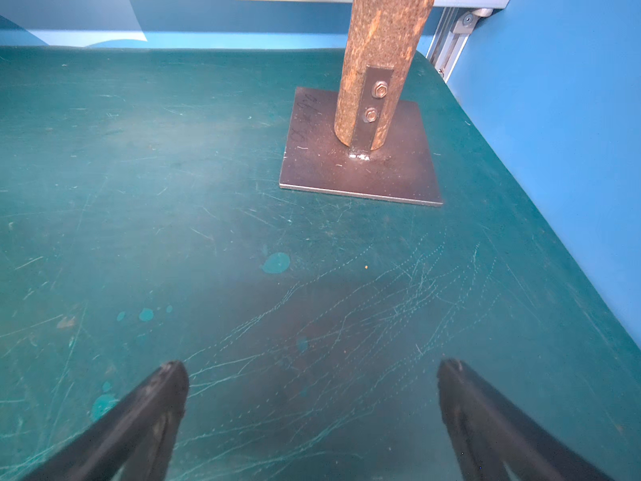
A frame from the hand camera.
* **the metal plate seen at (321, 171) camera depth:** 24.9 cm
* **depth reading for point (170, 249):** 19.1 cm
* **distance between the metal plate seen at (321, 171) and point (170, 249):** 14.1 cm
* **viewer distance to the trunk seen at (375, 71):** 19.4 cm
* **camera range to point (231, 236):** 20.4 cm
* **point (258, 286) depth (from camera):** 18.7 cm
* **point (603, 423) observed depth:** 17.6 cm
